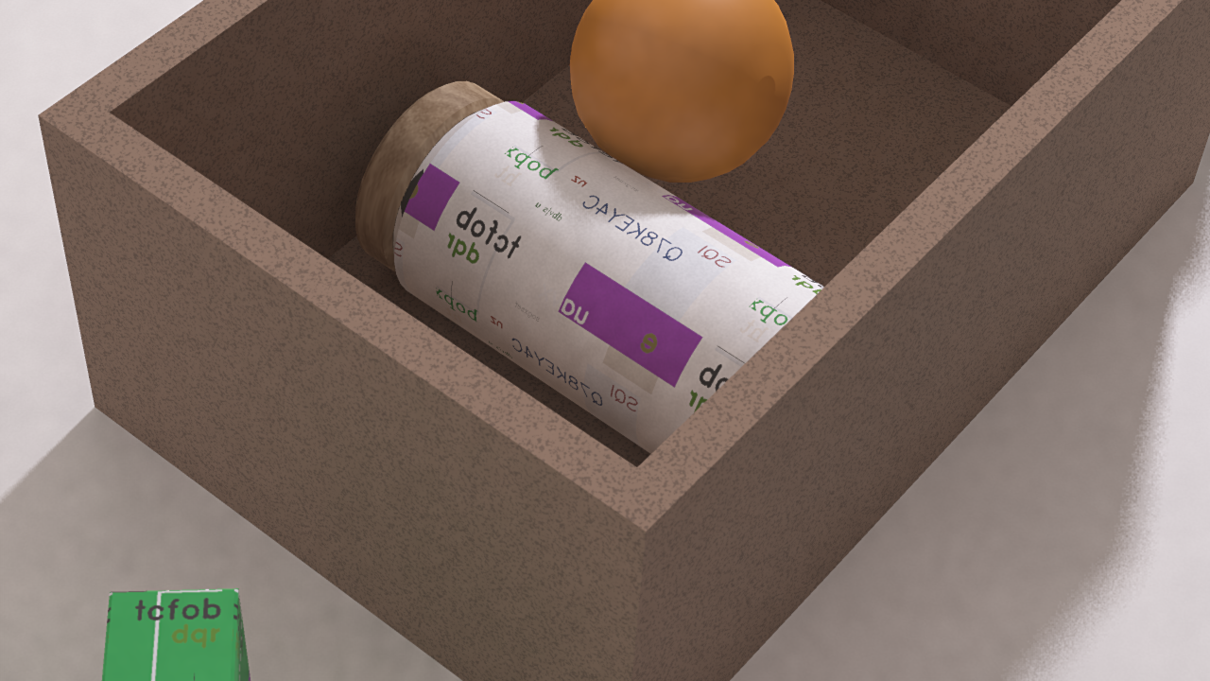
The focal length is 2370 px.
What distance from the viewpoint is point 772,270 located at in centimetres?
65.8

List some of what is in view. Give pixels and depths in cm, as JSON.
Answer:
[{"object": "jar", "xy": [569, 260], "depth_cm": 66.1}]

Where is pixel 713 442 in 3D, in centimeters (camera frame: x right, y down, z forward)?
(2.5, 2.4, 55.0)

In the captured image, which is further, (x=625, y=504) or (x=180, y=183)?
(x=180, y=183)

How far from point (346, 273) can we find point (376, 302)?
0.47 inches

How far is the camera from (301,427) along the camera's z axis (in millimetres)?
618

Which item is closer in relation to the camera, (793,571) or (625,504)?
(625,504)

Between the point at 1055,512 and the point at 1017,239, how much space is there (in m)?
0.090

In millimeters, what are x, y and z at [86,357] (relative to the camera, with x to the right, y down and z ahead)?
(-149, 5, 683)

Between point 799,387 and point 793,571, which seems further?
point 793,571

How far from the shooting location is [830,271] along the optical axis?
0.744 metres

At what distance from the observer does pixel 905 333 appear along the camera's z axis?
2.008 ft

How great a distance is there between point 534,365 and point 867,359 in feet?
0.389

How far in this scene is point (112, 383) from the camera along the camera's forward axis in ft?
2.239

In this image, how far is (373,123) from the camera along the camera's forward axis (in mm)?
719

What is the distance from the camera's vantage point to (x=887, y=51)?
0.811 metres

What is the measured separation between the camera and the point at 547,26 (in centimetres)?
77.5

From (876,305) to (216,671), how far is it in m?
0.181
